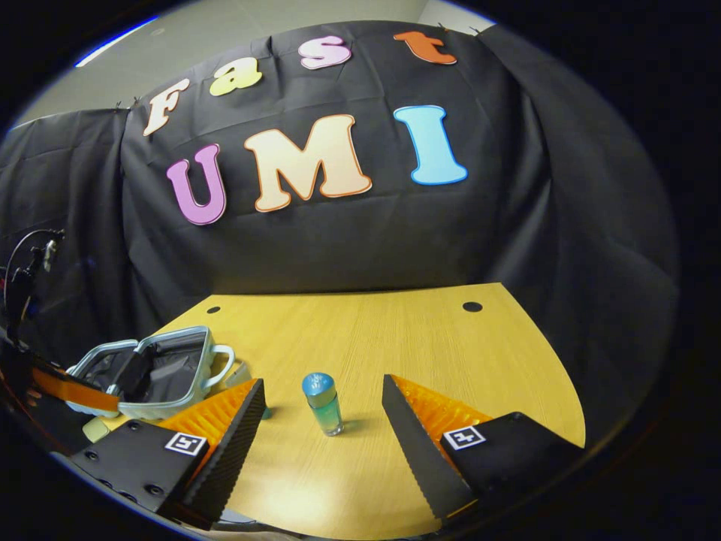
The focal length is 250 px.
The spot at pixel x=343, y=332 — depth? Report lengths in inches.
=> ~22.5 in
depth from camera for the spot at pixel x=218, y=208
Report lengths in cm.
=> ~67.7 cm
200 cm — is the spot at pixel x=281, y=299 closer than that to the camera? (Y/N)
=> Y
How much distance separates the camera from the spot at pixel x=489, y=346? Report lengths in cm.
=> ~44.4 cm
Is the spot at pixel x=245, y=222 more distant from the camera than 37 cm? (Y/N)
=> Y
